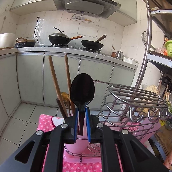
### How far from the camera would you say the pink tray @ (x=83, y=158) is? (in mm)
159 mm

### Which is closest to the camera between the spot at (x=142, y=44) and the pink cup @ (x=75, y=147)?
the pink cup @ (x=75, y=147)

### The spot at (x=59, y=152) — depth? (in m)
0.042 m

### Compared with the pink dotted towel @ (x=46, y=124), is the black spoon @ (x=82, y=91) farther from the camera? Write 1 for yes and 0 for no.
0

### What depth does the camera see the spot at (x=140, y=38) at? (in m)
0.835 m

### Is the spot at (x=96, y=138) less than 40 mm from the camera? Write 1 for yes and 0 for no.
0

